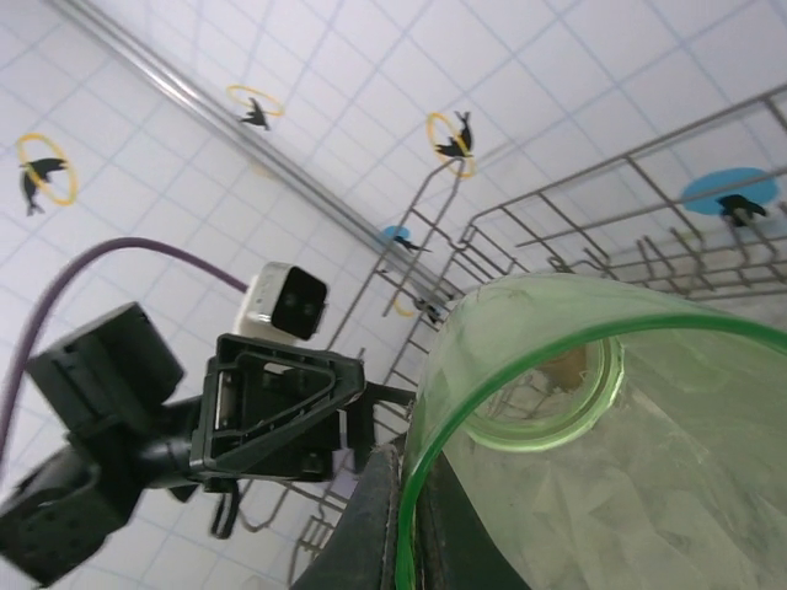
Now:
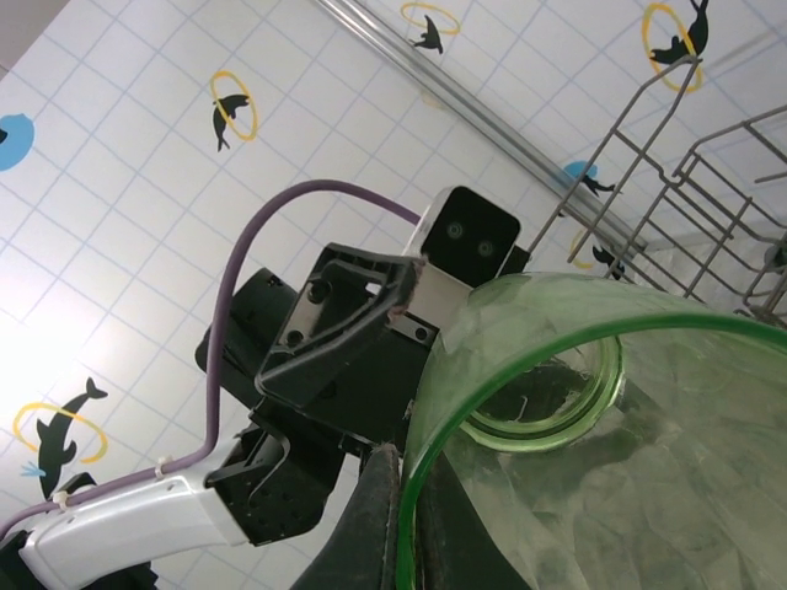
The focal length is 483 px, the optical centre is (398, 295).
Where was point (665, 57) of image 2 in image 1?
[447, 151]
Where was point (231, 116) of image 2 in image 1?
[45, 180]
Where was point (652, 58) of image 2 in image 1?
[438, 151]
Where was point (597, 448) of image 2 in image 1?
moved
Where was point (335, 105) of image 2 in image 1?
[163, 172]
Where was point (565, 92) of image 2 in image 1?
[376, 170]
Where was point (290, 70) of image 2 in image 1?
[113, 137]
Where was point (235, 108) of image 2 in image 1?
[47, 172]
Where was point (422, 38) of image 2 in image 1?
[249, 116]
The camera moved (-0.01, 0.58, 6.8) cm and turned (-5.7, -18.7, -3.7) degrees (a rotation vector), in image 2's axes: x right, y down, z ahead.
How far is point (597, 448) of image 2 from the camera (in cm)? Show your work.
Match in image 1: it moved, so can't triangulate
Depth ≈ 14.5 cm
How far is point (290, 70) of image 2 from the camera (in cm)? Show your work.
Match in image 1: (113, 137)
Lens distortion: small
With the camera's turn undone = (113, 137) rotated by (5.7, 18.7, 3.7) degrees = (301, 92)
Disparity in y = 92 − 70 = 22 px
Pixels from centre = 92 − 295 = -203 px
Depth = (focal length × move down − pixels from centre × move ahead) ÷ disparity = (483 × 0.58 − (-203) × 6.8) ÷ 22 = (280.14 − (-1380.4)) ÷ 22 = 1660.54 ÷ 22 = 75.5 cm
